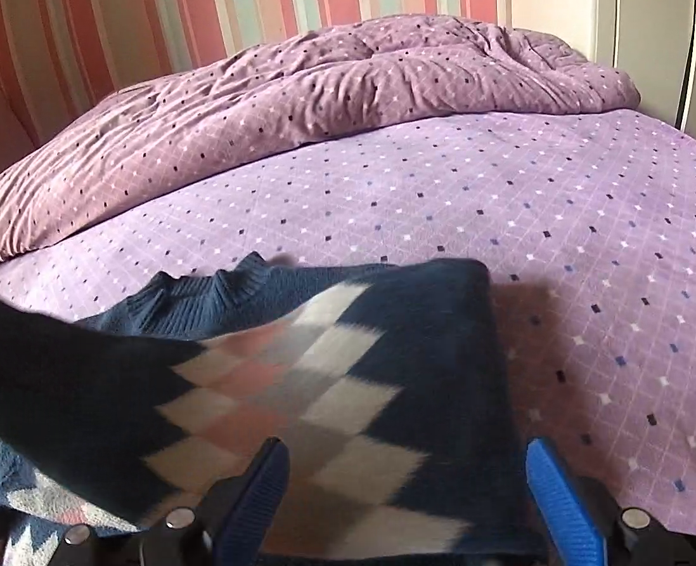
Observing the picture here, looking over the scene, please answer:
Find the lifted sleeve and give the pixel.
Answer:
(88,387)

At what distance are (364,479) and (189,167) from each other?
1.936 feet

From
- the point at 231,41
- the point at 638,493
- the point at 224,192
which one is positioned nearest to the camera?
the point at 638,493

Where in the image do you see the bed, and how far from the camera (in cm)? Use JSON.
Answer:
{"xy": [689, 298], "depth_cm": 23.8}

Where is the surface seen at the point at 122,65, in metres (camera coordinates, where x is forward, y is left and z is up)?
(1.248, 0.974, 0.931)

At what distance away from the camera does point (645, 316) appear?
239 millimetres

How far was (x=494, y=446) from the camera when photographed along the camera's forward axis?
168 millimetres

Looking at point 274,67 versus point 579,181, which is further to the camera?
point 274,67

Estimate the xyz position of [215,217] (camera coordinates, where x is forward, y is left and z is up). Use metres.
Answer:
(0.492, 0.175, 0.088)

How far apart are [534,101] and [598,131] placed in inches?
4.88

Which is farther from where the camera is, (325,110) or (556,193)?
(325,110)

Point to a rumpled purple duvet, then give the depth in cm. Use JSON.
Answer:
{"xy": [309, 101], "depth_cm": 59.0}

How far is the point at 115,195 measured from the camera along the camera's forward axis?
23.78 inches

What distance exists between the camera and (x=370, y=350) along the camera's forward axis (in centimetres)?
22.8

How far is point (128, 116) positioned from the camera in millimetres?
675

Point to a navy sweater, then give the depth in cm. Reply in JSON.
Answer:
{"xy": [430, 362], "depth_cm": 20.9}

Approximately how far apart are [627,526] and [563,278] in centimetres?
26.8

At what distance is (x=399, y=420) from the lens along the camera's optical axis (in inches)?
7.45

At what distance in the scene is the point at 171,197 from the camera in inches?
23.70

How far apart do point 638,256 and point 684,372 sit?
131mm

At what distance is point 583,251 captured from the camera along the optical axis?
0.306 meters
